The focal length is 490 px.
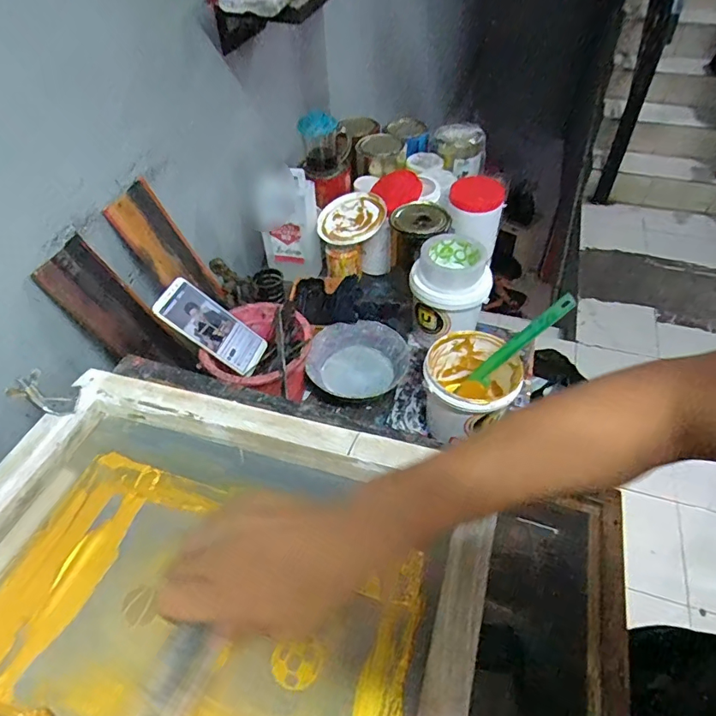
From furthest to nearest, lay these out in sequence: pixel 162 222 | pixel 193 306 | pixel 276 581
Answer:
pixel 162 222 → pixel 193 306 → pixel 276 581

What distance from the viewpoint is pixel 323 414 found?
562mm

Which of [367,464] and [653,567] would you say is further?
[653,567]

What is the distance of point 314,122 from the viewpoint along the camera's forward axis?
0.93 meters

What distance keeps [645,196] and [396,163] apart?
1.83m

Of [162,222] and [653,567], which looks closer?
[162,222]

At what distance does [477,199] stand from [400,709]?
79.3cm

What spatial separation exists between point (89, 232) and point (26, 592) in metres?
0.46

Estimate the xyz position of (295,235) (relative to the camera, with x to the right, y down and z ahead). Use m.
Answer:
(-0.113, -0.224, 0.887)

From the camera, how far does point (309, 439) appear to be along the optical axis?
0.46 metres

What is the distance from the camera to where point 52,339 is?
637 millimetres

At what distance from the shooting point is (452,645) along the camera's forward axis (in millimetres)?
332

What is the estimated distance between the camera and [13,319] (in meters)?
0.60

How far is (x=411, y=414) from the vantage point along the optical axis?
741mm

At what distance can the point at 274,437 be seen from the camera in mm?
470

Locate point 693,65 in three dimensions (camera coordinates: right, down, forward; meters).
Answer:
(1.507, -1.315, 2.191)

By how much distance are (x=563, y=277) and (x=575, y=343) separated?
0.78 m

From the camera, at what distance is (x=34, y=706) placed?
362 millimetres

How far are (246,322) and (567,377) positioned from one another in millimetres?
1065

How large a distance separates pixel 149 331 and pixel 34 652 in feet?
1.33

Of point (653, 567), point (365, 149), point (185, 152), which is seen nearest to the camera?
point (185, 152)

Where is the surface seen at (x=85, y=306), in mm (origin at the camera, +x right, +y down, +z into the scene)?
(-345, -66, 617)

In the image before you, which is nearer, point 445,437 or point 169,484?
point 169,484
